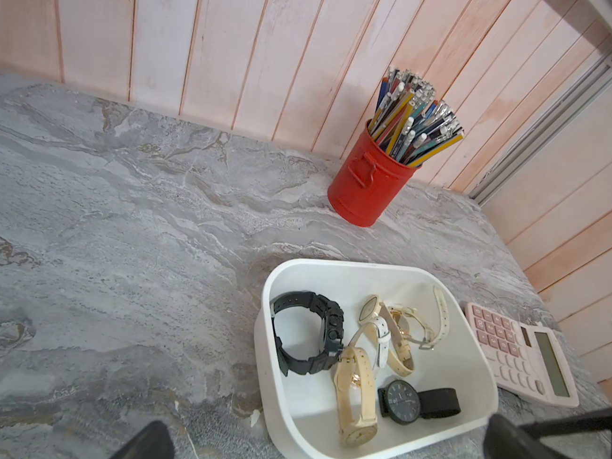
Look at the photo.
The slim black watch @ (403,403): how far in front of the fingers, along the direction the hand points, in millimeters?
157 mm forward.
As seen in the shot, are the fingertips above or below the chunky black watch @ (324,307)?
The fingertips appear below the chunky black watch @ (324,307) in the shot.
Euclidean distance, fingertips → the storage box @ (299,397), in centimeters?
That's about 20.4 cm.
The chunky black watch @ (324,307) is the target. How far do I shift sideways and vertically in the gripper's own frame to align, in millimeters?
It's 3 mm to the left and 101 mm down.
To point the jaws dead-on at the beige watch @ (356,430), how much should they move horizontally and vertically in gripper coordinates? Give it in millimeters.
In the gripper's own frame, pointing the fingers straight at the beige watch @ (356,430) calls for a shift of 23 mm to the right and 155 mm down.
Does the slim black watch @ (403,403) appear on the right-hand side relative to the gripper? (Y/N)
Y
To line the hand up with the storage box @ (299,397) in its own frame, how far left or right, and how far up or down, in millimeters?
To center the storage box @ (299,397) on the tool axis, the gripper moves 25 mm to the left and 150 mm down.
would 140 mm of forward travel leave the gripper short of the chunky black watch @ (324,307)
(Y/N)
Y
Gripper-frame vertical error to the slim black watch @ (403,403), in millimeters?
The gripper's vertical error to the slim black watch @ (403,403), expressed in its own frame, is 183 mm down.
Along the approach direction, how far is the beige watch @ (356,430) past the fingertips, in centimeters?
11.0 cm from the fingertips.
